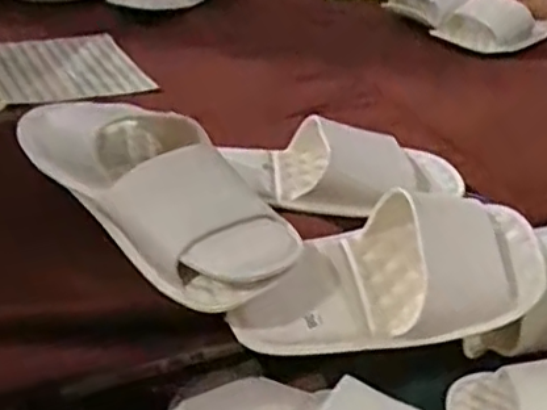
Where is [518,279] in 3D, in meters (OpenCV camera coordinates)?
(0.183, 0.056, 0.573)

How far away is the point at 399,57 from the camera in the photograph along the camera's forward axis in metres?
1.038

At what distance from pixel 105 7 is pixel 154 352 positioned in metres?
0.658

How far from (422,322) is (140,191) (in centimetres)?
22.2

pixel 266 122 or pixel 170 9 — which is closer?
pixel 266 122

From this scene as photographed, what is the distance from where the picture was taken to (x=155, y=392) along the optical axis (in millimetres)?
556

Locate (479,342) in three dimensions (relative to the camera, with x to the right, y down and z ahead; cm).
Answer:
(16.6, 11.1, 61.9)

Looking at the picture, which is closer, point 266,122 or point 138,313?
point 138,313

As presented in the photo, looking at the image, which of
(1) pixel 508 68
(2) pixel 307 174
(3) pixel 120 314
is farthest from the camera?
(1) pixel 508 68

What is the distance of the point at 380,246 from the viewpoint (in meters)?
0.573

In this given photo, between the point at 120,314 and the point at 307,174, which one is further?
the point at 307,174

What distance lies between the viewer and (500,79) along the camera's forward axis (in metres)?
1.060

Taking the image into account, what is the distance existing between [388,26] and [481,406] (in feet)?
1.925

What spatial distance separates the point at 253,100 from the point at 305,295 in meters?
0.482

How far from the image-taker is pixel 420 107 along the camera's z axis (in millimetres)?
1078

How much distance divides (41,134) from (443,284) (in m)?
0.317

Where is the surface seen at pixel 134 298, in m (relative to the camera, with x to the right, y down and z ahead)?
(-0.091, 0.062, 0.510)

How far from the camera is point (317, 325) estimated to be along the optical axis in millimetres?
529

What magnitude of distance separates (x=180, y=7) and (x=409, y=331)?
0.695 m

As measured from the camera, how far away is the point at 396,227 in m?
0.581

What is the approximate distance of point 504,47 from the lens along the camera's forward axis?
102.2 centimetres

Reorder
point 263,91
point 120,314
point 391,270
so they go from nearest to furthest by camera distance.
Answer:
point 120,314 < point 391,270 < point 263,91

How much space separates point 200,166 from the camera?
54.0 cm
